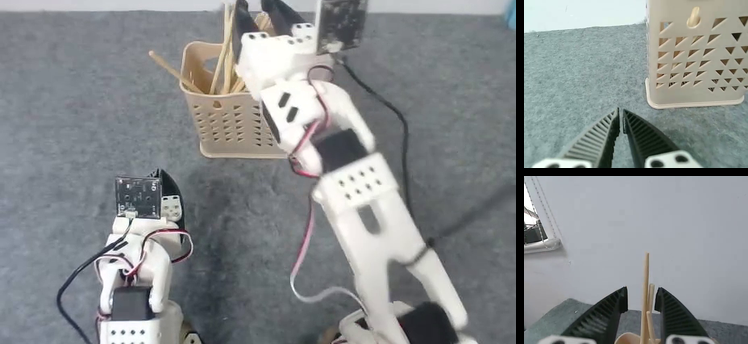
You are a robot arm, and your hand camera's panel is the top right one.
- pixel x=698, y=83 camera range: 0.18 metres
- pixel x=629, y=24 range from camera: 0.38 metres
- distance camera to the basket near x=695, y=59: 0.16 metres
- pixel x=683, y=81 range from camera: 0.19 metres
